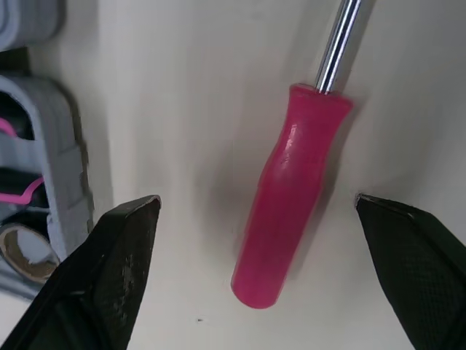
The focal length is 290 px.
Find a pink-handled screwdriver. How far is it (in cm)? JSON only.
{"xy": [290, 182], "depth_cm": 9.3}
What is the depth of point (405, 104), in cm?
9.0
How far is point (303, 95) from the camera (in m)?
0.086
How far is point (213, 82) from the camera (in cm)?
10.1
